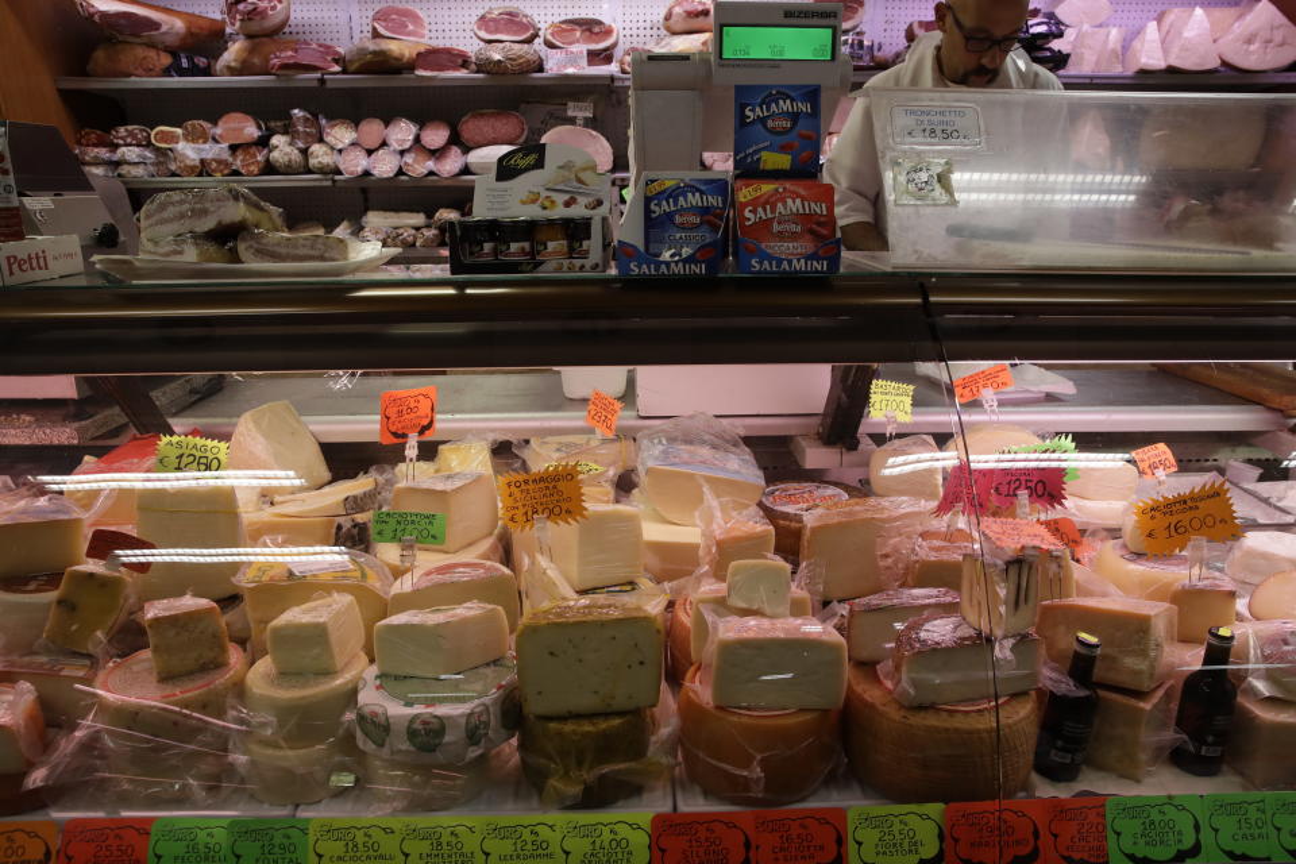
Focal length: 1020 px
the dark glass bottle near (x=1069, y=716) camera distance (m): 1.6
camera-to-scale display screen near (x=776, y=43) distance (m): 1.6
the orange price tag near (x=1187, y=519)–the scale display screen near (x=776, y=43) distance (m): 1.1
camera depth of the orange price tag near (x=1187, y=519) (m): 1.8
point (x=458, y=540)/point (x=608, y=645) closer to camera: point (x=608, y=645)
point (x=1042, y=618) depth from viewpoint (m): 1.7
